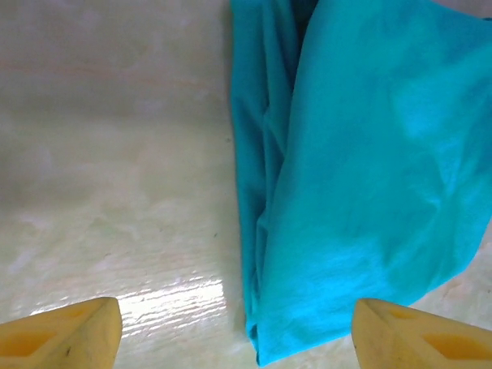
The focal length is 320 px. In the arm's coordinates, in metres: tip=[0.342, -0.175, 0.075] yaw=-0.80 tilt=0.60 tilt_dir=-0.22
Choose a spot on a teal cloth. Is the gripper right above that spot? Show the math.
Teal cloth: pixel (363, 113)
Going straight down, the gripper lands at: (171, 235)
Error right in the picture ≈ 0.089 m
Error up in the picture ≈ 0.057 m
Picture right, in the arm's axes = (cos(yaw), sin(yaw)) = (cos(-0.80), sin(-0.80)) = (0.697, -0.717)
Picture up, in the arm's axes = (-sin(yaw), cos(yaw)) = (0.717, 0.697)
Move = error right × picture right + error up × picture up = 0.089 × (0.697, -0.717) + 0.057 × (0.717, 0.697) = (0.103, -0.024) m
Goal = tip + move = (0.342, -0.175) + (0.103, -0.024) = (0.445, -0.199) m
Length of the move = √(0.103² + (-0.024)²) = 0.106 m
Lined up (within 0.02 m)? 0.106 ≥ 0.02, so no
